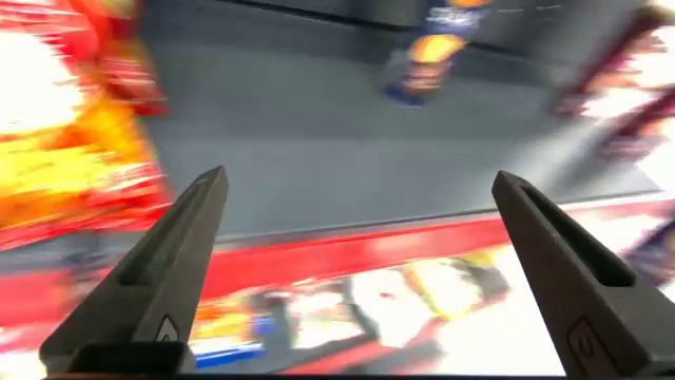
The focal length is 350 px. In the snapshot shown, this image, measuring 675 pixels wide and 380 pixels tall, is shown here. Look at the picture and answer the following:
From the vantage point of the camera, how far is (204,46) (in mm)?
398

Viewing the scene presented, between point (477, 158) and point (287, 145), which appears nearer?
point (287, 145)

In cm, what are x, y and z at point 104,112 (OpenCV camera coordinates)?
(-13.8, -5.2, 20.6)

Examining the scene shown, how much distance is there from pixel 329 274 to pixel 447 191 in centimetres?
15.9

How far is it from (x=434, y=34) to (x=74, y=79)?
33.9cm

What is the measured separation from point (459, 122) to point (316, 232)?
0.973 ft

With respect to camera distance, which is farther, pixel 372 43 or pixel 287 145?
pixel 372 43

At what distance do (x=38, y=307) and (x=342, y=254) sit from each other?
19.5 centimetres

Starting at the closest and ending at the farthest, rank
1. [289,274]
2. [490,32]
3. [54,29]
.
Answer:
[54,29]
[289,274]
[490,32]

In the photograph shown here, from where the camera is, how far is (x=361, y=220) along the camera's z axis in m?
0.297

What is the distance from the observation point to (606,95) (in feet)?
1.955

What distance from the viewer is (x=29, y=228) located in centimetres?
19.5

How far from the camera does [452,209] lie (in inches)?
13.51

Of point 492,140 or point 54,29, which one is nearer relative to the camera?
point 54,29

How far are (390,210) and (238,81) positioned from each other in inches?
8.50

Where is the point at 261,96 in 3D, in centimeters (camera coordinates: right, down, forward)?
(-8.2, -11.0, 37.1)

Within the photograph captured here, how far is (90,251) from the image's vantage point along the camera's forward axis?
21.2 cm

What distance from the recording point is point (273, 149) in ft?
1.066

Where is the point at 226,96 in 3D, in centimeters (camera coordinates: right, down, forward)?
(-11.3, -10.5, 35.4)

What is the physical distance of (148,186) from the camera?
0.725 feet

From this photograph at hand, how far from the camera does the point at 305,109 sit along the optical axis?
38.1cm

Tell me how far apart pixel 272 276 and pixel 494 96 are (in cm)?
48.8

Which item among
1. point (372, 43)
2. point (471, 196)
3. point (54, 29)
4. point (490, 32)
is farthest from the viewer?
point (490, 32)
